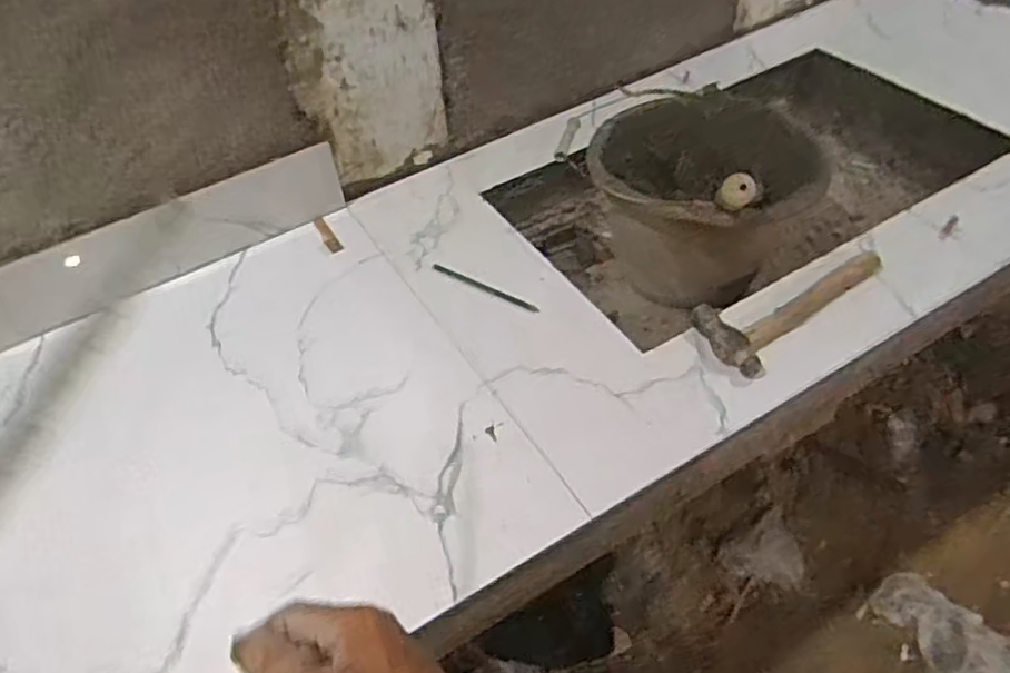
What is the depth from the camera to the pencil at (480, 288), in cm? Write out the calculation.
Edge pixels: (432, 265), (539, 311)
Actual size parallel to the image plane ≈ 14.7 cm
Size in pixels = √((539 − 432)² + (311 − 265)²) = 116 px
Focal length ≈ 700 px
Depth = focal length × actual size / size in pixels = 700 × 14.7 / 116 = 88.7 cm
